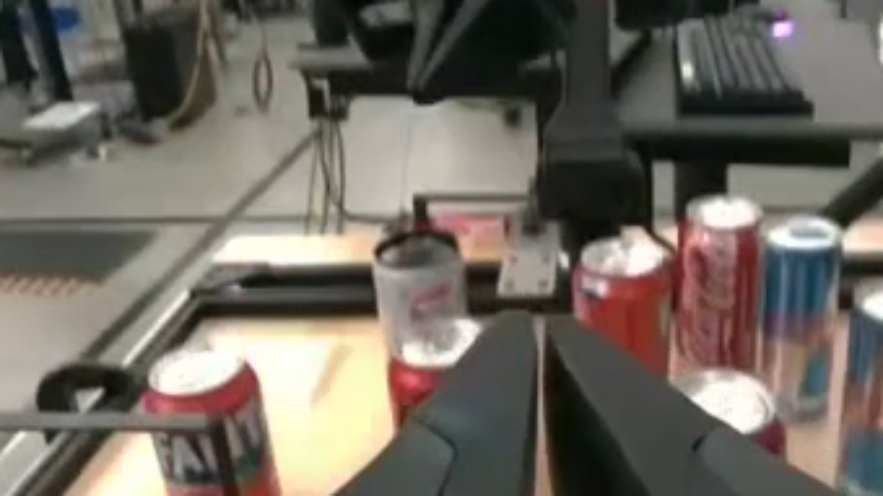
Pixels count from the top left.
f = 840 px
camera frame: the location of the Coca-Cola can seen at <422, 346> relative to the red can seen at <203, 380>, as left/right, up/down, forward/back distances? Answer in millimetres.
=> 122 millimeters to the right, 17 millimeters up, 14 millimeters forward
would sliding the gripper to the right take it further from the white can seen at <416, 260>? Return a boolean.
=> true
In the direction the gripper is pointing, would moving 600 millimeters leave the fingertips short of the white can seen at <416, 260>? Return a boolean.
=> false
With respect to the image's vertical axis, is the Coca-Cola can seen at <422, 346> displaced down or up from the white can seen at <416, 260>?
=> down
